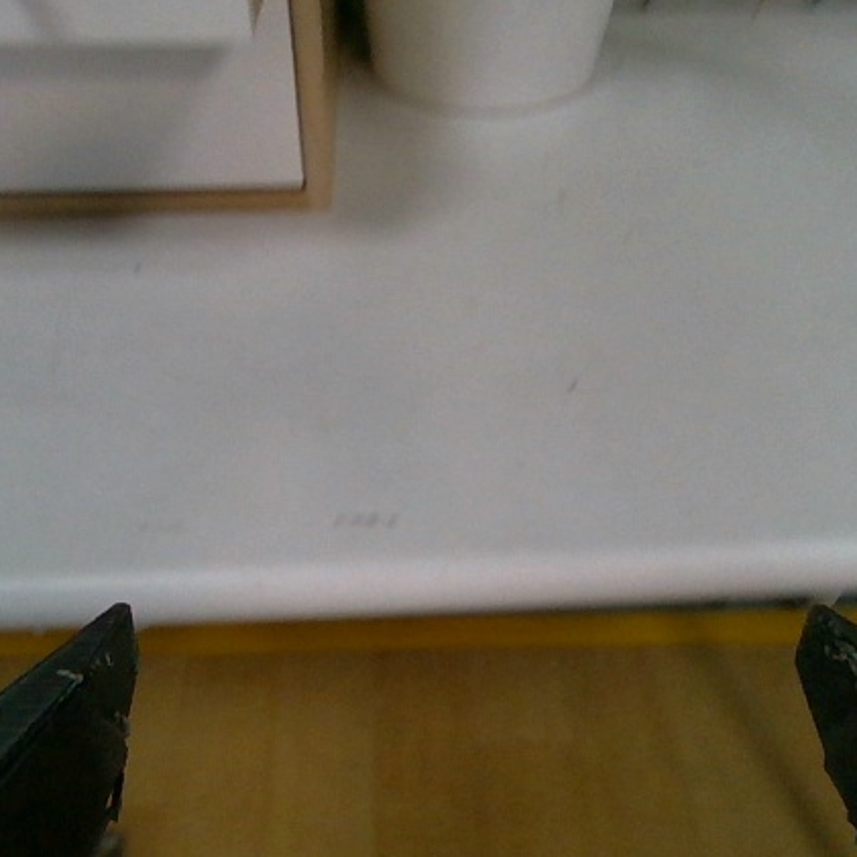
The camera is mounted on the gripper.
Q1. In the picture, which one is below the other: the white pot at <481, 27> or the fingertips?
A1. the fingertips

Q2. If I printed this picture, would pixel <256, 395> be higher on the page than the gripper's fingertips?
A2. yes

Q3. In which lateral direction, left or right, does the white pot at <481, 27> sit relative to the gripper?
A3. right

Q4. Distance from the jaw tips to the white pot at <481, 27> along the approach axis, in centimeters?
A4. 41.4

